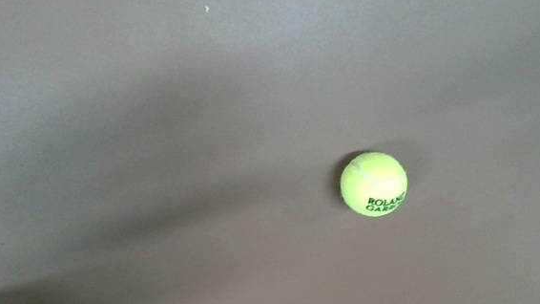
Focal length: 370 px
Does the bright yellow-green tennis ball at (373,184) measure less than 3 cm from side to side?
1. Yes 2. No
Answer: 2. No
